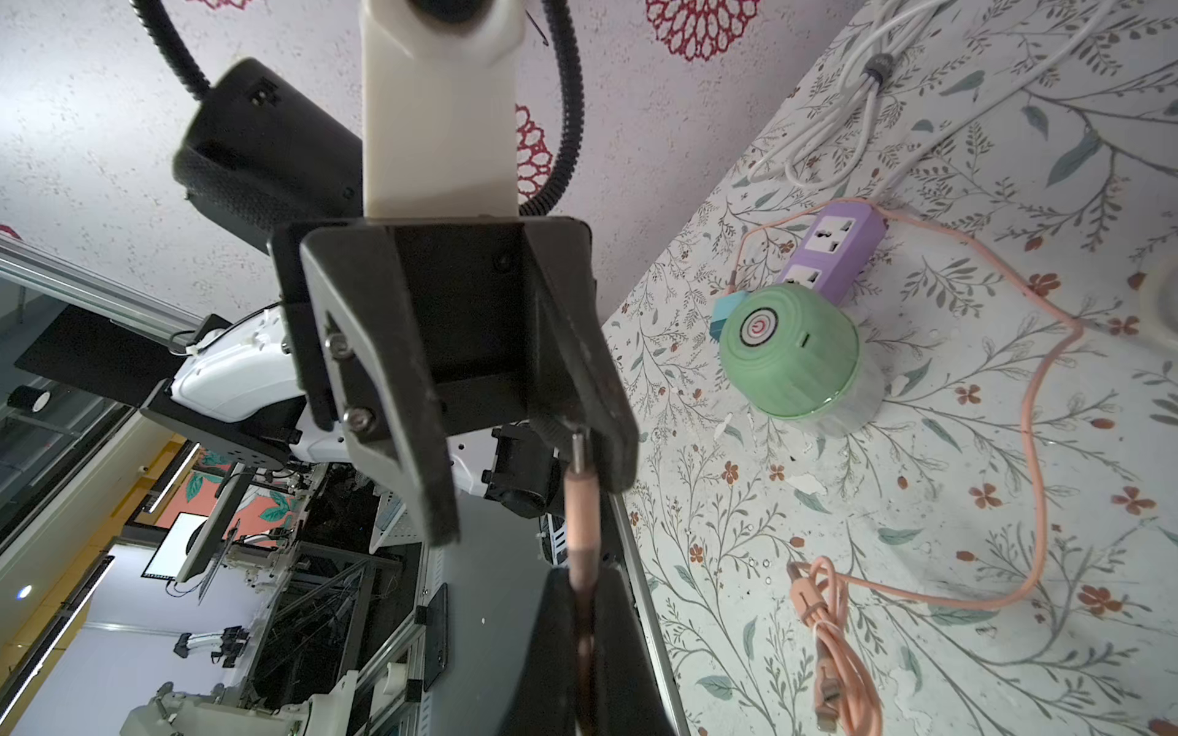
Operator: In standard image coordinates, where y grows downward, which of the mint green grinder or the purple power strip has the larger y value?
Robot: the mint green grinder
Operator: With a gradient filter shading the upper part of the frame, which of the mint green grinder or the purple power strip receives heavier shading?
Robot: the purple power strip
